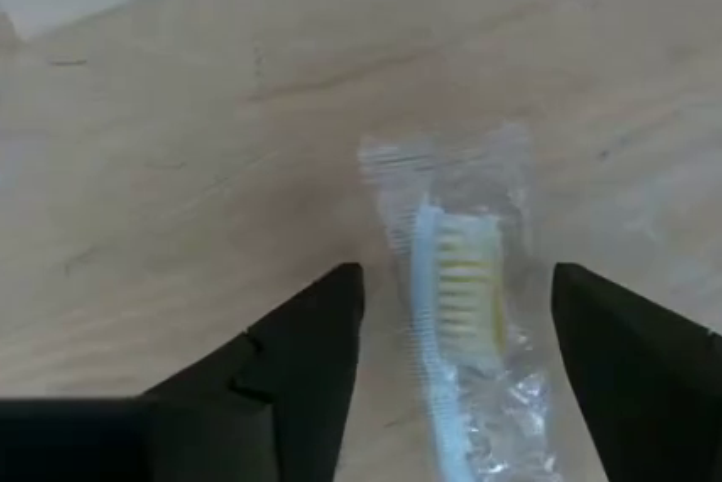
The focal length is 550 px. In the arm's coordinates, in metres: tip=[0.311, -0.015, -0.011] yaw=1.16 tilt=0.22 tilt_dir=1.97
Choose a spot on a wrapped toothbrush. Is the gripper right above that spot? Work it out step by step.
Wrapped toothbrush: pixel (462, 320)
Going straight down, the gripper lands at: (452, 281)
Offset right in the picture ≈ 0.002 m
Offset up in the picture ≈ -0.007 m
Picture right, in the arm's axes = (cos(yaw), sin(yaw)) = (cos(1.16), sin(1.16)) = (0.399, 0.917)
Picture up, in the arm's axes = (-sin(yaw), cos(yaw)) = (-0.917, 0.399)
Move = offset right × picture right + offset up × picture up = 0.002 × (0.399, 0.917) + (-0.007) × (-0.917, 0.399) = (0.007, -0.001) m
Target = tip + move = (0.311, -0.015) + (0.007, -0.001) = (0.318, -0.016) m
Length of the move = √(0.007² + (-0.001)²) = 0.007 m
Lined up (within 0.02 m)? 0.007 < 0.02, so yes
